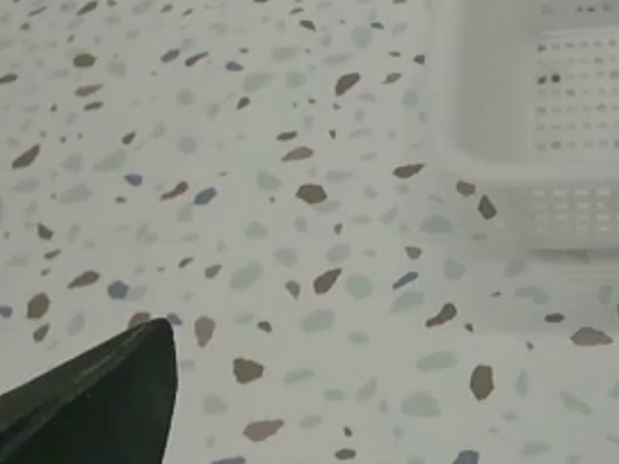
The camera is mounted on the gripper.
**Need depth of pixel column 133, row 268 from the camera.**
56.6 cm.

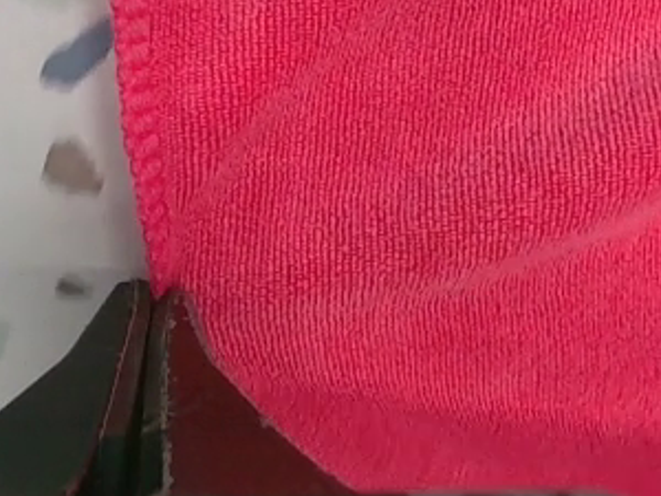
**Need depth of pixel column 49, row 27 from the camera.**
12.7 cm.

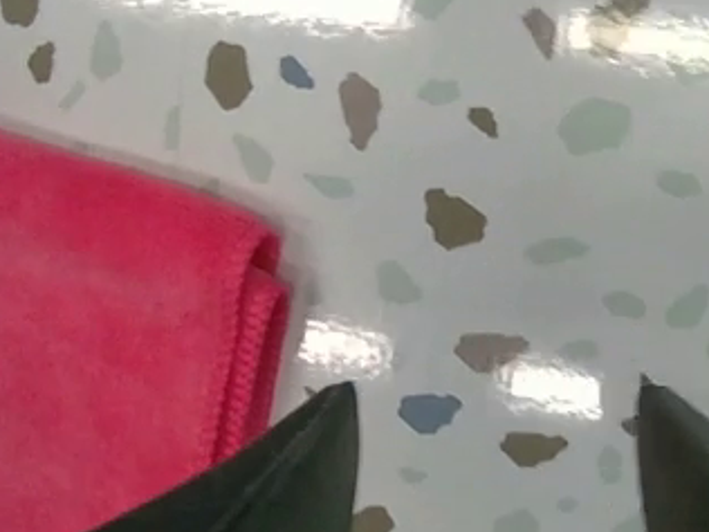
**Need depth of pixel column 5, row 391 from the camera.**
29.4 cm.

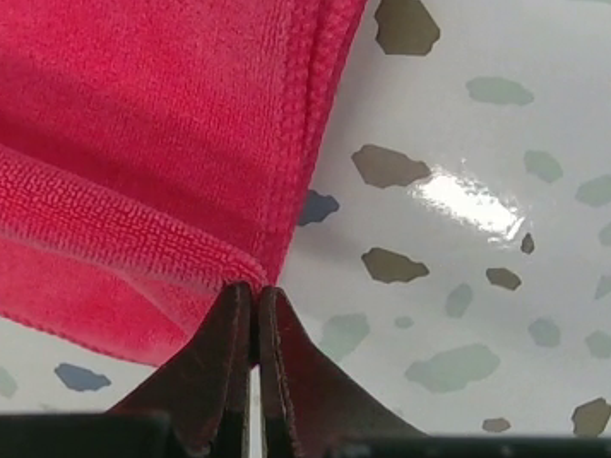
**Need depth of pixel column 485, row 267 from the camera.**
19.7 cm.

